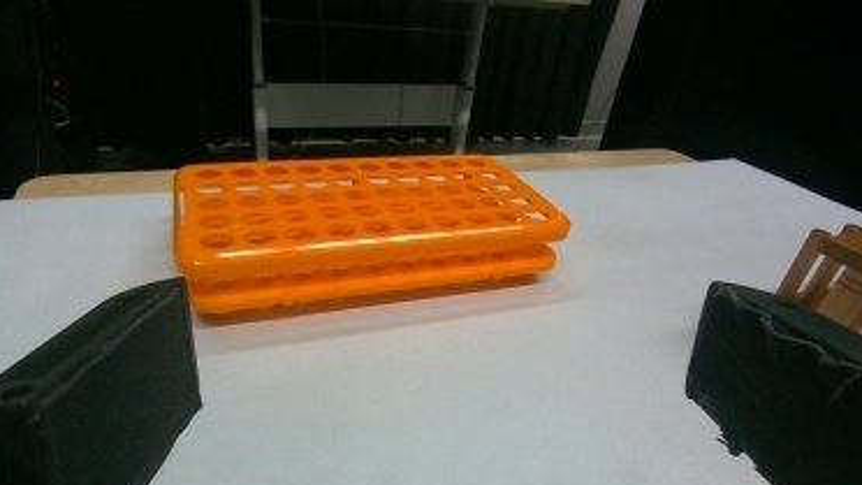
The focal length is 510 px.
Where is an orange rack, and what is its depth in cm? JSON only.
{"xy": [302, 230], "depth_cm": 29.5}
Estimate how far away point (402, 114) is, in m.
1.889
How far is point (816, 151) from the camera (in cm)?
99.3
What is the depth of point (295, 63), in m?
1.925
